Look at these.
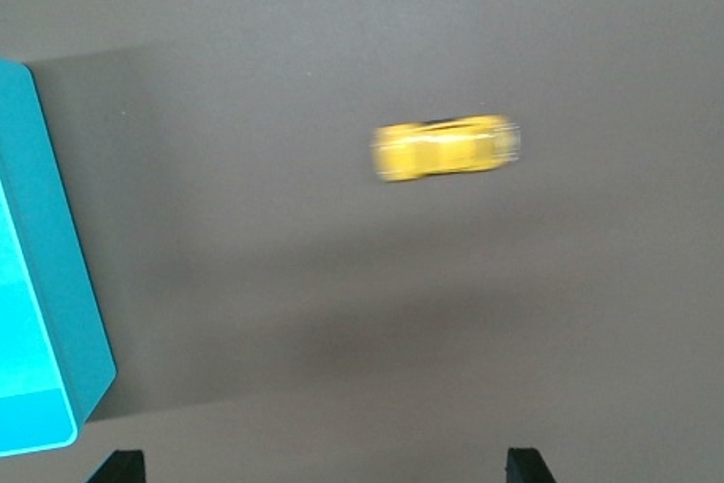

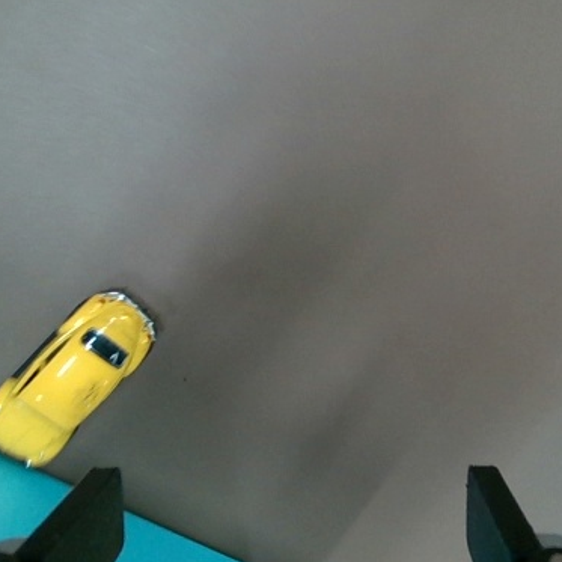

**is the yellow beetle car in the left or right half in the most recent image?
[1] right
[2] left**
[2] left

